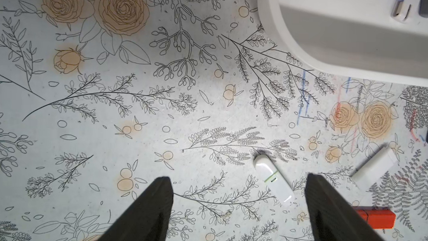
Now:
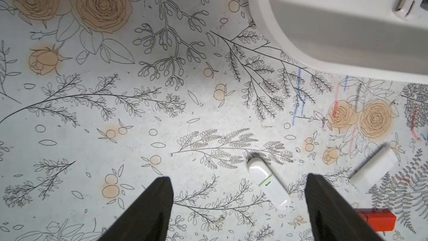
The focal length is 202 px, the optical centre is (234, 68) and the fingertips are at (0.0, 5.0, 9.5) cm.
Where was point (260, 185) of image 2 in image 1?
[266, 181]
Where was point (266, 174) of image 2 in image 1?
[271, 171]
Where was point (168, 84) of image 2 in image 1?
[181, 83]
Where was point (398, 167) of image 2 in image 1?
[397, 167]
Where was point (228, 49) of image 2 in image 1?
[238, 51]
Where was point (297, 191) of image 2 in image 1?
[301, 188]
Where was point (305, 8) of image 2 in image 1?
[311, 13]
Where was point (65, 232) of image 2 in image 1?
[82, 223]
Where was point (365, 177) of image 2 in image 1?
[366, 175]
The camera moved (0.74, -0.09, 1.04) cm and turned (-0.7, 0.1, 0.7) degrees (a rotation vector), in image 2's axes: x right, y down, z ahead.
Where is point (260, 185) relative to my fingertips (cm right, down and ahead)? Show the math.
Same point in image 1: (266, 181)
Lens distortion: small
With the camera's turn undone = (266, 181) rotated by (0.7, -0.1, -0.7) degrees = (267, 177)
Shift in y = 177 - 185 = -8 px, too small to triangulate
Estimated depth ≈ 18.1 cm
Right of the camera ≈ 2.4 cm
Down from the camera ≈ 9.8 cm
From the fingertips = (right, down, depth) - fingertips = (2.4, 9.8, 18.1) - (0.0, 5.0, 9.5) = (2.4, 4.8, 8.6) cm
Between the fingers? no
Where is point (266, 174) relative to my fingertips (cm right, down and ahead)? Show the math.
Same point in image 1: (271, 171)
Lens distortion: small
With the camera's turn undone = (271, 171) rotated by (0.7, -0.1, -0.7) degrees = (272, 167)
Shift in y = 167 - 174 = -7 px, too small to triangulate
Estimated depth ≈ 17.9 cm
Right of the camera ≈ 2.9 cm
Down from the camera ≈ 8.8 cm
From the fingertips = (right, down, depth) - fingertips = (2.9, 8.8, 17.9) - (0.0, 5.0, 9.5) = (2.9, 3.8, 8.4) cm
Between the fingers? no
